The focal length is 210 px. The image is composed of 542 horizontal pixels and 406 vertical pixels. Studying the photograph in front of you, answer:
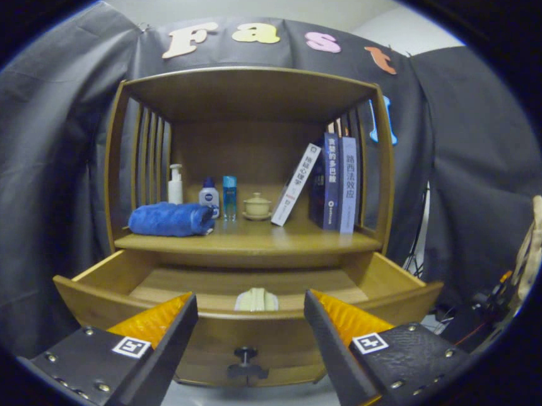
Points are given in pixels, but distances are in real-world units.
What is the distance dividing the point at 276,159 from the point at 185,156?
0.308m

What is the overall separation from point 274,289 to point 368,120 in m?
0.876

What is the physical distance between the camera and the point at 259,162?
684 mm

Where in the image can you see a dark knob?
(245, 356)

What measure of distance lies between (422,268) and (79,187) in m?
1.845

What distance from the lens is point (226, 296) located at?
1.164ft

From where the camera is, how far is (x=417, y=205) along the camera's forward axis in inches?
36.13

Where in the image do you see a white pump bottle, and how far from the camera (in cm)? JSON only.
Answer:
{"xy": [175, 185], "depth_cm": 55.8}

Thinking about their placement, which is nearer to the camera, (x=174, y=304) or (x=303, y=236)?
(x=174, y=304)

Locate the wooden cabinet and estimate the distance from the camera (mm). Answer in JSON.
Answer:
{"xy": [247, 89], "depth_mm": 416}

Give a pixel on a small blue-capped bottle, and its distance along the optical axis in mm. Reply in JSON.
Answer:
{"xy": [209, 194], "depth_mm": 599}

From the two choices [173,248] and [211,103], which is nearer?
[173,248]

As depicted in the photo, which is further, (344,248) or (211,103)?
(211,103)

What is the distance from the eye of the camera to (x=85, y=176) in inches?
21.21

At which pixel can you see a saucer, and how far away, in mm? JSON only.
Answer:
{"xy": [257, 205], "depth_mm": 581}

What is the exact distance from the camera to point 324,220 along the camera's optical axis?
50.0 cm

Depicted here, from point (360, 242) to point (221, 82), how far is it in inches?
19.12

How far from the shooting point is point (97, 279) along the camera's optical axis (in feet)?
0.717

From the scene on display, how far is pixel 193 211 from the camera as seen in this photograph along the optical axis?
0.395 metres

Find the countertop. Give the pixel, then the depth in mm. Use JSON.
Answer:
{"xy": [253, 238], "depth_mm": 410}

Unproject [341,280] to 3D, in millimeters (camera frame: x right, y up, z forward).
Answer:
(167, -203, 429)

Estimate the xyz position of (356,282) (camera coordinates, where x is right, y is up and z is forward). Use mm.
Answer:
(199, -199, 407)

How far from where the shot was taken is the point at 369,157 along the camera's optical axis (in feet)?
2.676
